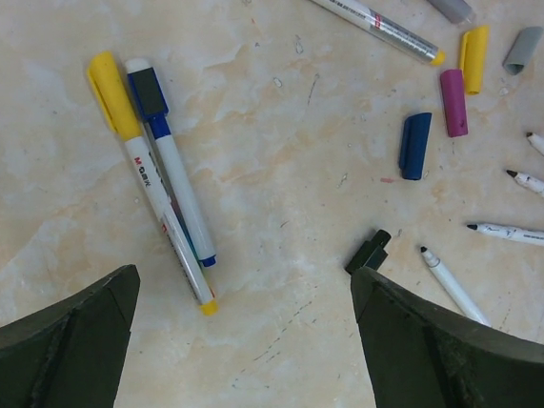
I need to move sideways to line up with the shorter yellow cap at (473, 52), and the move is 14.4 centimeters right.
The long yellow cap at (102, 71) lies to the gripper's left.
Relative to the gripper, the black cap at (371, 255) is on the right.
